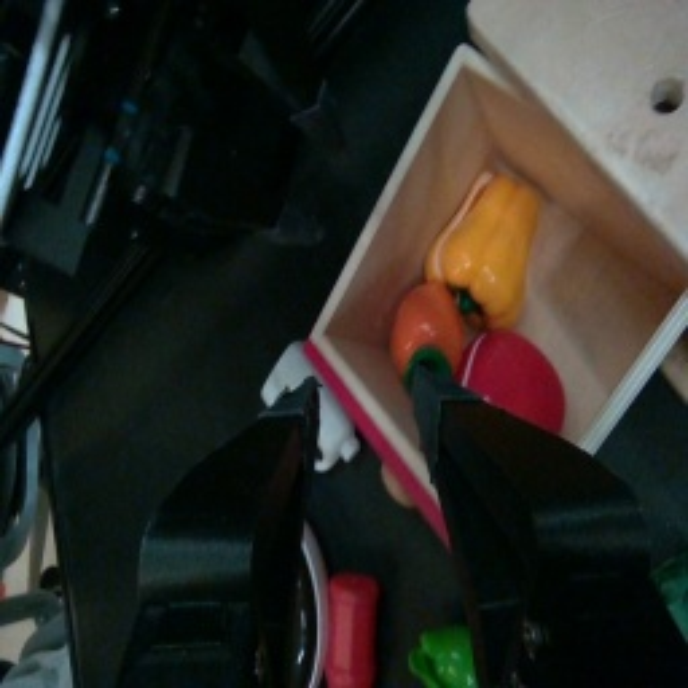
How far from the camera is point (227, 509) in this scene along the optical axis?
7.5 centimetres

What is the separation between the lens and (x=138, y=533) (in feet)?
1.204

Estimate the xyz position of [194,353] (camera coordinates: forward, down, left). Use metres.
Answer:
(0.369, 0.008, 0.133)

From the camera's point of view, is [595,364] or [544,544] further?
[595,364]

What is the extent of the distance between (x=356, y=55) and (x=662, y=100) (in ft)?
0.840

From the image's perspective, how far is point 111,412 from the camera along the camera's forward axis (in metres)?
0.411

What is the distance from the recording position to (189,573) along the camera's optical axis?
2.75 inches

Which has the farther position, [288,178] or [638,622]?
[288,178]

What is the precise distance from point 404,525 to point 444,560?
0.028 meters

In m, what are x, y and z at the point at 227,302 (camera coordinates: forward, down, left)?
(0.361, -0.025, 0.102)

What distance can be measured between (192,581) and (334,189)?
28.4cm

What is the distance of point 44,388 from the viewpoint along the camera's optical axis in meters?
0.459

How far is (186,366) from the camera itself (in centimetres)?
37.1

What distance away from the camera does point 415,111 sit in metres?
0.306

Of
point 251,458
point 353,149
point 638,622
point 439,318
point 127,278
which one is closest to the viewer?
point 638,622

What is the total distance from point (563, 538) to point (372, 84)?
31.2 centimetres

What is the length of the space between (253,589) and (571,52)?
15.6cm

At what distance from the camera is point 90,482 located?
1.343 ft

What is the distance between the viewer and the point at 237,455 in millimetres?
93

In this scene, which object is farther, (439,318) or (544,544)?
(439,318)

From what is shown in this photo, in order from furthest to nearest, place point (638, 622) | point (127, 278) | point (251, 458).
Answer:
point (127, 278), point (251, 458), point (638, 622)

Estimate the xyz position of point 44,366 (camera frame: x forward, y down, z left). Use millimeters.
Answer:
(455, 20, 329)
